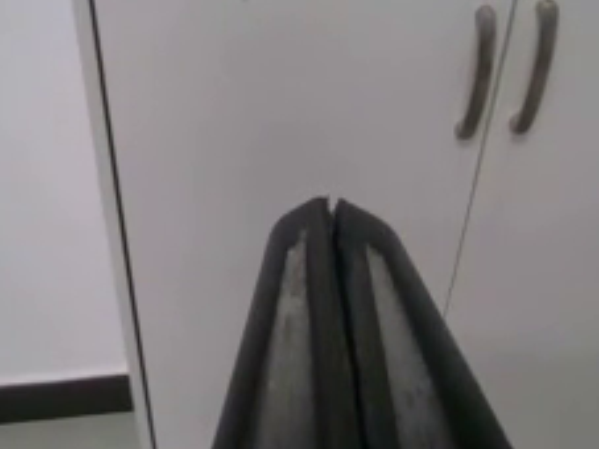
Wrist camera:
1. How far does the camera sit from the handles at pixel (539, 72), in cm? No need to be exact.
60 centimetres.
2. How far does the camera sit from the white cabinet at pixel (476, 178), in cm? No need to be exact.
66 centimetres.
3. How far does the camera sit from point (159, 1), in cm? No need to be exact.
50 centimetres.
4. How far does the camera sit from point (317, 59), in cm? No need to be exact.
56 centimetres.
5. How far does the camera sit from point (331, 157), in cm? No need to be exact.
61 centimetres.
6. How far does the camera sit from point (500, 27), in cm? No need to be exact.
57 centimetres.
